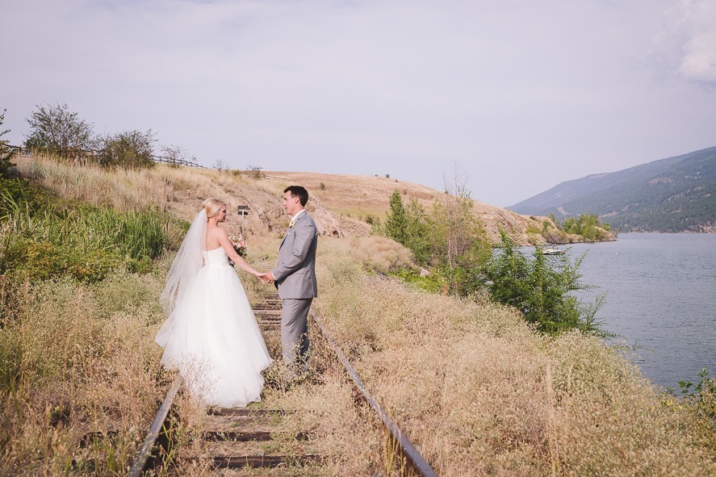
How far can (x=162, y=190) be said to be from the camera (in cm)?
2525

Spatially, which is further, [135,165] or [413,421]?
[135,165]

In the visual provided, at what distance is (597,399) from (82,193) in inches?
726

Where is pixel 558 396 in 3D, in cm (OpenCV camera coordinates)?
(242, 190, 589)

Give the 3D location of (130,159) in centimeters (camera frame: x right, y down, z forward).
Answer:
(-1294, -449, 2797)

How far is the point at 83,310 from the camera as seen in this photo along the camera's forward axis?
25.6 feet

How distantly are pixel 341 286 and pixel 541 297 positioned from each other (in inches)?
190

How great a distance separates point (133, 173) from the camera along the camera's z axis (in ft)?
81.7

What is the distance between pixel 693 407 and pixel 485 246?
10.5 metres

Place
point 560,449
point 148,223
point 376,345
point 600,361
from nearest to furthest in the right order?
point 560,449 < point 600,361 < point 376,345 < point 148,223

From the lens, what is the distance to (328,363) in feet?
22.8

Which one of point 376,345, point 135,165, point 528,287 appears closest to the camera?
point 376,345

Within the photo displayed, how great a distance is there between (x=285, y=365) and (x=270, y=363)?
0.35 m

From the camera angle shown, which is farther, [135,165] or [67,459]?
[135,165]

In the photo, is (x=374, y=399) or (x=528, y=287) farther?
(x=528, y=287)

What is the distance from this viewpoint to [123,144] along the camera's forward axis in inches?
1135

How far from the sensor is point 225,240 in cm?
656

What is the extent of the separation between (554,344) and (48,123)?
27.2 metres

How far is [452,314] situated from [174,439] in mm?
6192

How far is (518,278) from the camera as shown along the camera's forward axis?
12238mm

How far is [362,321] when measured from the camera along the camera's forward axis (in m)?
9.24

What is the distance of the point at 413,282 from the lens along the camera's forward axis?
2089 centimetres

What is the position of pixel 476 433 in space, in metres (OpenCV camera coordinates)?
(1.15, 1.90, 4.77)
